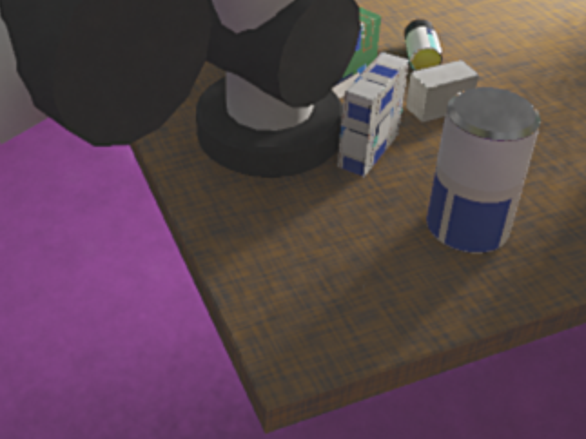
(1) closer to camera: point (521, 129) or the box seen at (372, 113)? Use a full sentence.
Solution: Between the box seen at (372, 113) and point (521, 129), the nearer to the camera turns out to be point (521, 129).
(2) What is the distance between the camera and the block seen at (438, 89)? Use a full sentence.
Solution: From the viewpoint of this photo, the block seen at (438, 89) is 77.9 cm away.
(3) For this photo, is the can seen at (481, 169) or point (120, 309) closer to the camera? Use a full sentence.
Solution: In the depth comparison of the can seen at (481, 169) and point (120, 309), the closer one is the can seen at (481, 169).
(4) How far away from the viewer does point (383, 73) sit? Use a full sentence.
Solution: The camera's distance to point (383, 73) comes out to 70.7 cm.
(5) Tell me the distance from the camera to point (93, 390). Use a full sentence.
Solution: The estimated depth of point (93, 390) from the camera is 157.4 cm.
(6) Where along the depth axis is point (20, 93), counting from the camera? Use a full sentence.
Solution: Looking through the camera, point (20, 93) is about 39.6 cm away.
(7) How far is point (93, 390) from the box seen at (372, 113)? Use a full sentence.
Solution: The real-world distance between point (93, 390) and the box seen at (372, 113) is approximately 108.3 cm.
(8) Distance of point (419, 31) from the lens? Use a full sentence.
Solution: Point (419, 31) is at a depth of 86.7 cm.
